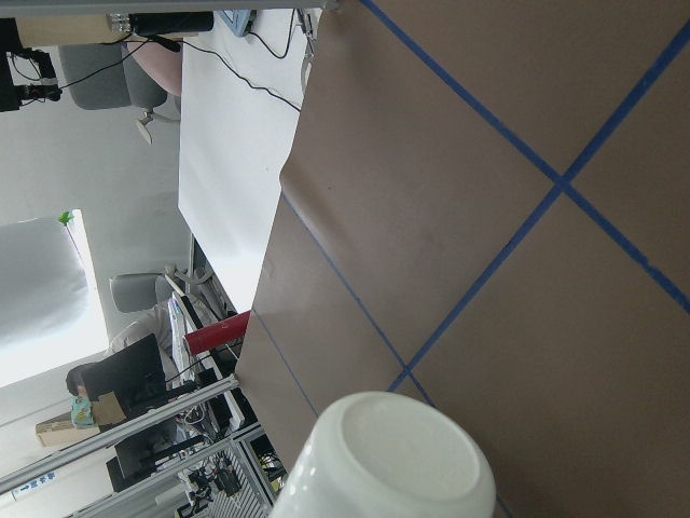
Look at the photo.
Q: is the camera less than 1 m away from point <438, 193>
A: yes
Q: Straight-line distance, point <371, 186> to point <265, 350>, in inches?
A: Around 26.7 in, point to point.
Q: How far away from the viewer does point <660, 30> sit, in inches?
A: I'd estimate 14.4 in.
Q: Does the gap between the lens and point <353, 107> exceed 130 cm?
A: no
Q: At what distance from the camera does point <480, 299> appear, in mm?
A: Estimated at 594 mm.
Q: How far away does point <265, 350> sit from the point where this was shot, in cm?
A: 124.3 cm.
